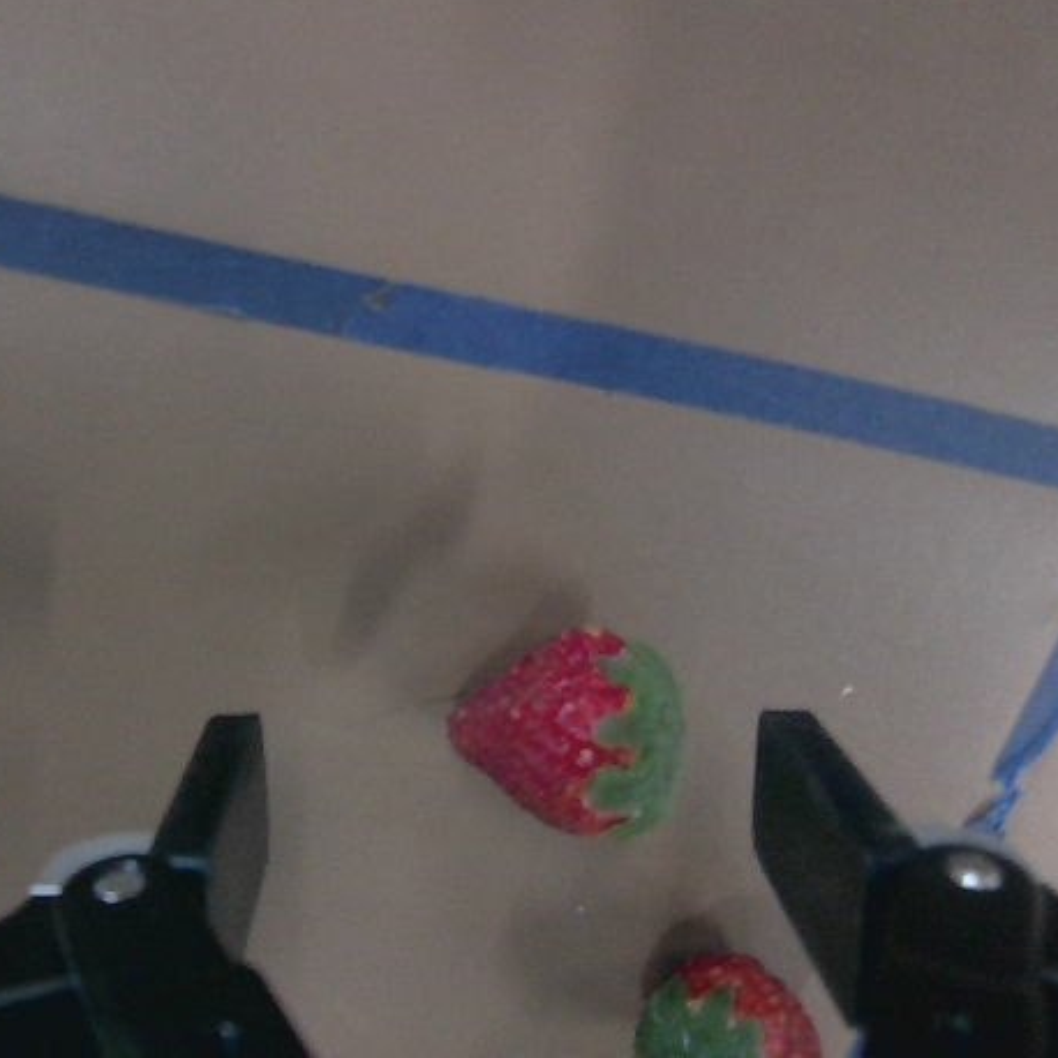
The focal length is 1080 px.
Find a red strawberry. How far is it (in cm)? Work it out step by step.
Location: (576, 728)
Edges: (526, 655), (645, 829)
Size in the image = sqrt((645 - 526)**2 + (829 - 655)**2) = 211 px
True size ~ 3.2 cm
Distance from the camera = focal length * true size / size in the image = 1080 * 3.2 / 211 = 16.4 cm
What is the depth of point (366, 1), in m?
0.144
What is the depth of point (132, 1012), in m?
0.080
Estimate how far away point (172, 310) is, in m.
0.156
